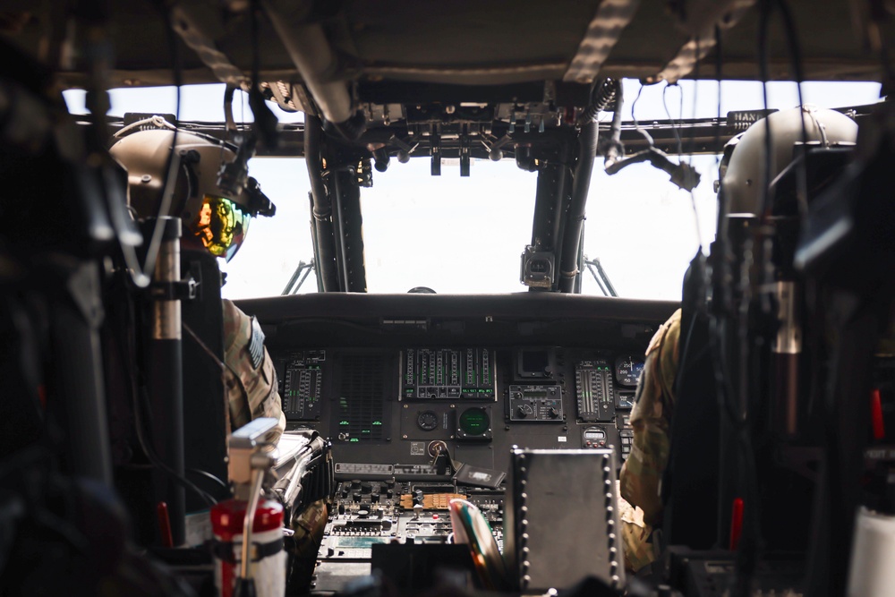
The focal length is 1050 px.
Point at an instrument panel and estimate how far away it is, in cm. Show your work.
Pixel: (456, 402)
Edge pixels: (284, 405), (633, 402)
Span in pixels = √((633 − 284)² + (405 − 402)²) = 349 px
Actual span ≈ 91.7 cm
Depth = focal length × actual span ÷ span in pixels = 1050 × 91.7 ÷ 349 = 275.9 cm
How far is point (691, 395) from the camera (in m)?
1.72
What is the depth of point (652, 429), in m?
1.96
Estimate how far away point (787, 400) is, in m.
1.48
